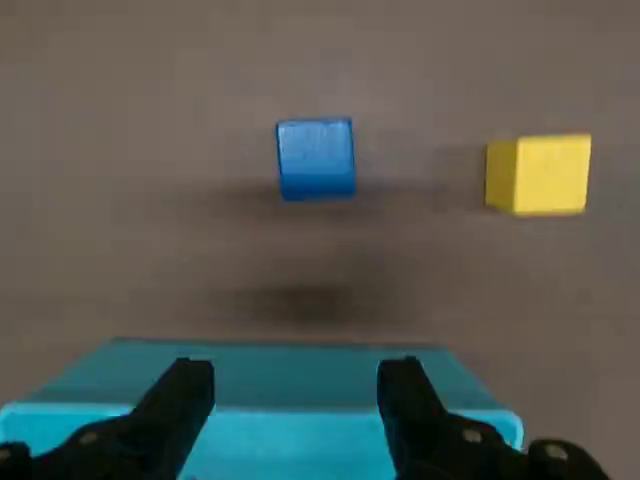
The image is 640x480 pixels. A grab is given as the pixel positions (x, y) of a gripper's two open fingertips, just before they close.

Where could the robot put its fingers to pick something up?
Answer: [[267, 162], [365, 159]]

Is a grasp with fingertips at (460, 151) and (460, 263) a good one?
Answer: No

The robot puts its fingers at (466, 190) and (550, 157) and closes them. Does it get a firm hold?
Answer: No

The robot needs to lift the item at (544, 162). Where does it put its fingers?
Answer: [[519, 230], [528, 114]]

